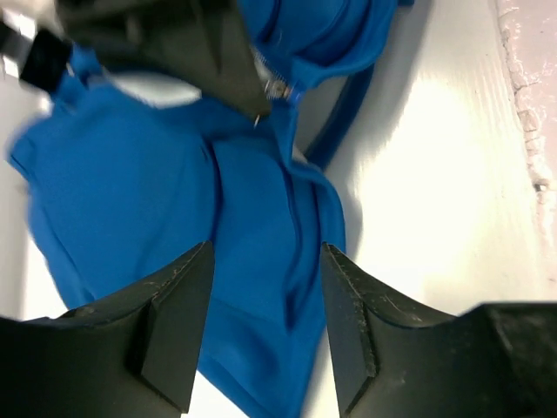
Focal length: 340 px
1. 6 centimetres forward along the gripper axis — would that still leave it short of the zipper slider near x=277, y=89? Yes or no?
Yes
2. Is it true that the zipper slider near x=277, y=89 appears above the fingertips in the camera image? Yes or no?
Yes
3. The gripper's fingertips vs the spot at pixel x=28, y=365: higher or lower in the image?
Higher
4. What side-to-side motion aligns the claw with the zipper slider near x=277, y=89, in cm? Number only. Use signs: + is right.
+0.5
